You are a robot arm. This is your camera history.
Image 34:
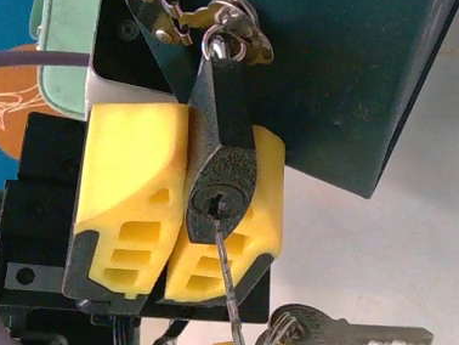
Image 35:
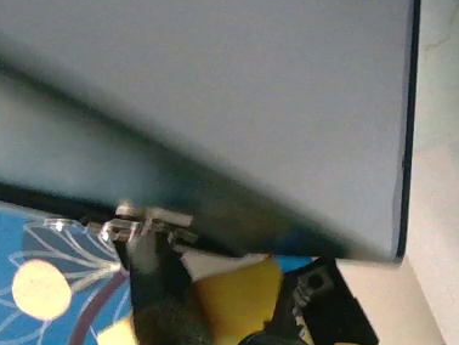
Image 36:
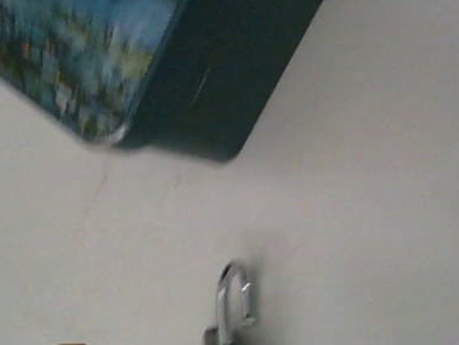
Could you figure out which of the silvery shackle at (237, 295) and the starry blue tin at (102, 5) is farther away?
The silvery shackle
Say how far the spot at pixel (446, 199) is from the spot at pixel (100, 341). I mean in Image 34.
191 millimeters
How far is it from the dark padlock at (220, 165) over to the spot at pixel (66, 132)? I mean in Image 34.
97 millimeters
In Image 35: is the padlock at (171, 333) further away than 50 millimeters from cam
Yes
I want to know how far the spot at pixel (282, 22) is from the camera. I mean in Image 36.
176 millimeters
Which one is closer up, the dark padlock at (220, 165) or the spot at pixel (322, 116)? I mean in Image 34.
The dark padlock at (220, 165)
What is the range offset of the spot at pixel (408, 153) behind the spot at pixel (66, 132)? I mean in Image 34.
61 millimeters
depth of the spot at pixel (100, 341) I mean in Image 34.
256 millimeters
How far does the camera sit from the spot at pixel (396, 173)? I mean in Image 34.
242 millimeters
